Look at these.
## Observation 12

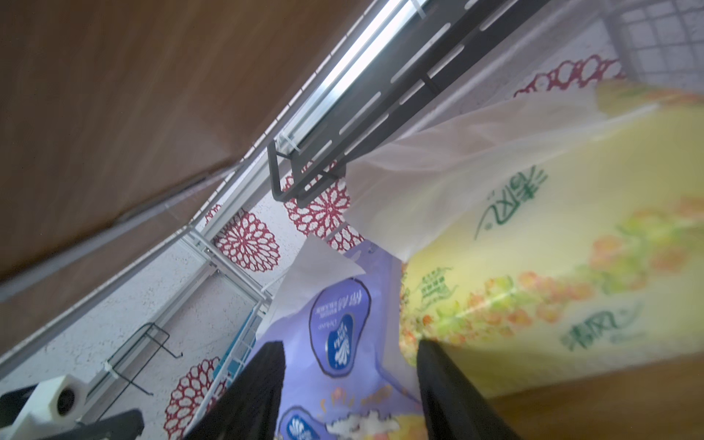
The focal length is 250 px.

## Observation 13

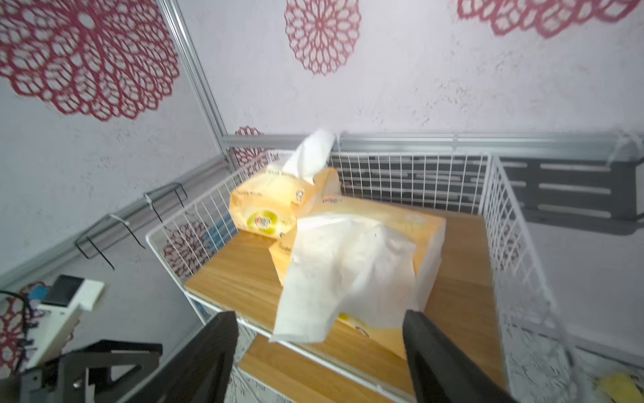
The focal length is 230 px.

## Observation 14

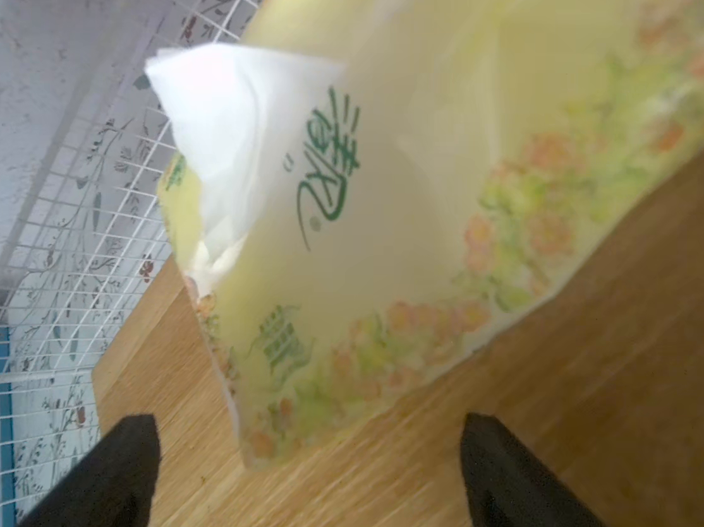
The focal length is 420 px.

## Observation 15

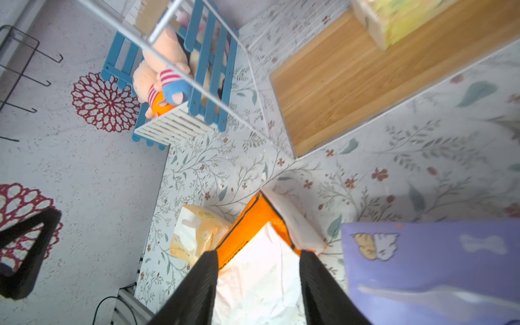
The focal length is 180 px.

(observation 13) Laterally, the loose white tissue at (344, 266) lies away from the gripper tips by 1.7 cm to the right.
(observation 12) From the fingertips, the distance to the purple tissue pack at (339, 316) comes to 4.7 cm.
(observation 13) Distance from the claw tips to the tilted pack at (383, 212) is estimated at 12.1 cm.
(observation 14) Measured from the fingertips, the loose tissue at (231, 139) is 7.2 cm away.
